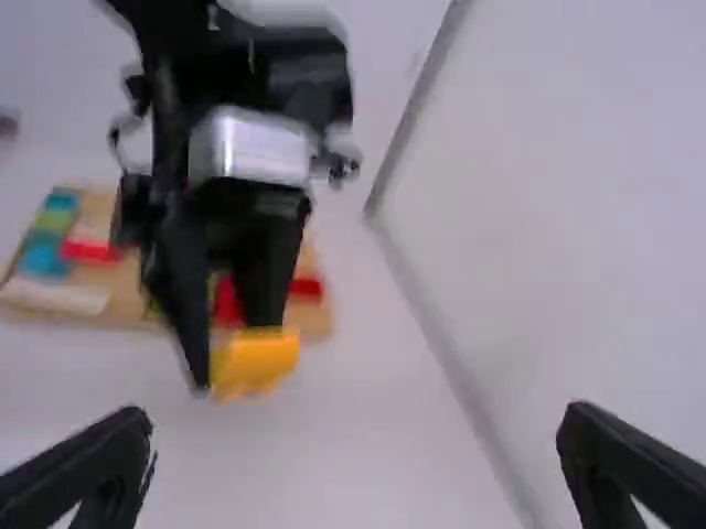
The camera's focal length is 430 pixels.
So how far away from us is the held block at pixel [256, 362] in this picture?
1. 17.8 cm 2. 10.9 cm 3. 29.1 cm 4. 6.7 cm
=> 1
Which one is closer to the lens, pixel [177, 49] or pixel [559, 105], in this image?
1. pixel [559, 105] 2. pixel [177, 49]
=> 2
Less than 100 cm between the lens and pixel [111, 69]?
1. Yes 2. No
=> 1
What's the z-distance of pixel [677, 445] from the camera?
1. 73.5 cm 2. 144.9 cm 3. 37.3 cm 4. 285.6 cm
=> 3
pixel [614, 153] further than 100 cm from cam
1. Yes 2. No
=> 2
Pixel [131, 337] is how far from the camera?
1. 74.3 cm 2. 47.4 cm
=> 2
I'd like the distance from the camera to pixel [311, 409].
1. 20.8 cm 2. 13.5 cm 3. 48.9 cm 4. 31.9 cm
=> 3
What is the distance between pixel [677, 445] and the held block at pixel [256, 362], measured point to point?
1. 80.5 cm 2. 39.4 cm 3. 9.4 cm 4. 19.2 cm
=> 2
